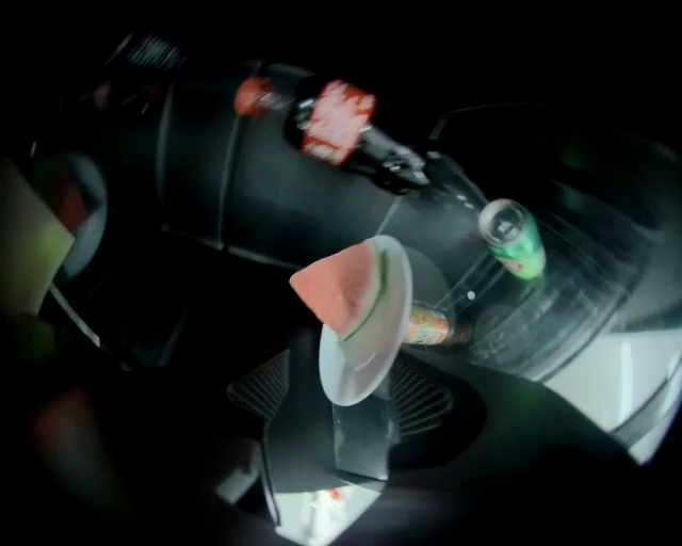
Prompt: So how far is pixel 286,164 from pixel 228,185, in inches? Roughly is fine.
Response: I'd say 3 inches.

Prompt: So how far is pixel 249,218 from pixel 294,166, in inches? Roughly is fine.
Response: I'd say 4 inches.

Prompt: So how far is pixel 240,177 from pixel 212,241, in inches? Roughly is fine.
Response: I'd say 5 inches.

